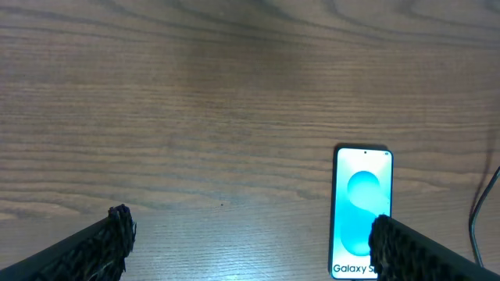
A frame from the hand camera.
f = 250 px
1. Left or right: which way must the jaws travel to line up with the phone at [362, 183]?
Easy: right.
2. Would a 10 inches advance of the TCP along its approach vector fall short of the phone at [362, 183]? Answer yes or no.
No.
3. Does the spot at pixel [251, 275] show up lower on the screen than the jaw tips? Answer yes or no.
Yes.
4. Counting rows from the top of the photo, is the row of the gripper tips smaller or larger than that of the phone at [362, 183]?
The row number is larger for the gripper tips.
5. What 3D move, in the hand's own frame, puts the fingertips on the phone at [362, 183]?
Move 5.3 inches to the right, 4.3 inches down and 7.2 inches forward.
